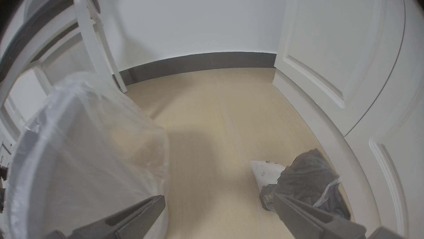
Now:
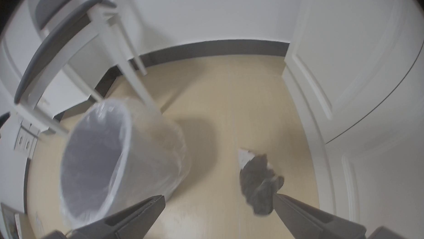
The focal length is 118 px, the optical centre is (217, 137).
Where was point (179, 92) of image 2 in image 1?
[163, 106]
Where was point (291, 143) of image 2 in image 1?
[304, 146]
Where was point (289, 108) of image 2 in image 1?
[289, 112]
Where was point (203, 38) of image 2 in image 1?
[188, 51]
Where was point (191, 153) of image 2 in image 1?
[185, 177]
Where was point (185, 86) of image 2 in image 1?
[170, 99]
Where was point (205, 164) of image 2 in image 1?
[207, 190]
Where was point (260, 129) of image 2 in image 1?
[267, 136]
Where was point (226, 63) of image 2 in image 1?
[213, 76]
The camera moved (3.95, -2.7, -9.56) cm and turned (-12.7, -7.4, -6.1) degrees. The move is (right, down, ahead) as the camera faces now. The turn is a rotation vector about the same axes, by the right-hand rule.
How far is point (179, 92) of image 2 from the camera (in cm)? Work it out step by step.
In image 1: (163, 106)
Lens distortion: small
With the camera's turn undone = (163, 106) rotated by (12.7, 7.4, 6.1) degrees = (182, 73)
Shift in y = 73 - 92 = -19 px
Pixels from centre = 73 - 137 = -64 px
Depth = (focal length * move down - pixels from centre * move ahead) / shift = (118 * (-2.7) - (-64) * (-9.56)) / (-19) = (-318.6 - 611.84) / (-19) = -930.44 / (-19) = 49.0 cm
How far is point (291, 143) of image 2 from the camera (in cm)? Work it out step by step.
In image 1: (304, 146)
Lens distortion: too large to triangulate
Depth ≈ 36.4 cm
